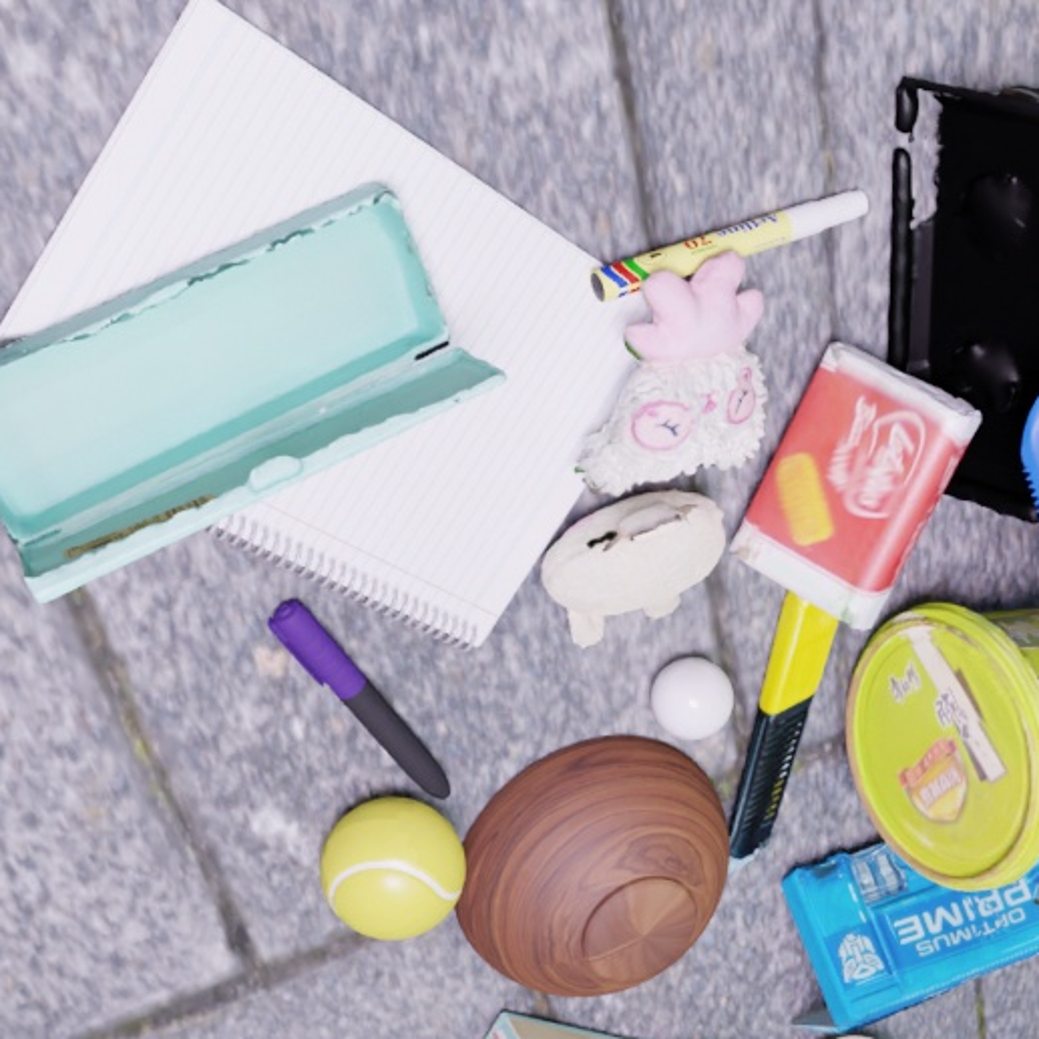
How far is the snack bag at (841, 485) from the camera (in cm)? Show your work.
Edge pixels: (909, 375), (799, 598)
Real size ≈ 11.5 cm
Apparent size = √((909 - 799)² + (598 - 375)²) = 249 px
Focal length ≈ 1840 px
Distance from the camera = focal length × real size / apparent size = 1840 × 11.5 / 249 = 85.0 cm
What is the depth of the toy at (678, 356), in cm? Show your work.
Edge pixels: (729, 252), (644, 486)
Real size ≈ 10.7 cm
Apparent size = √((729 - 644)² + (486 - 252)²) = 249 px
Distance from the camera = focal length × real size / apparent size = 1840 × 10.7 / 249 = 79.1 cm
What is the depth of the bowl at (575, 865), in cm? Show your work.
Edge pixels: (465, 862), (729, 862)
Real size ≈ 13.1 cm
Apparent size = 729 - 465 = 264 px
Distance from the camera = focal length × real size / apparent size = 1840 × 13.1 / 264 = 91.3 cm
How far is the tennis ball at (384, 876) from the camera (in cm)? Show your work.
Edge pixels: (319, 867), (466, 867)
Real size ≈ 6.8 cm
Apparent size = 466 - 319 = 147 px
Distance from the camera = focal length × real size / apparent size = 1840 × 6.8 / 147 = 85.1 cm
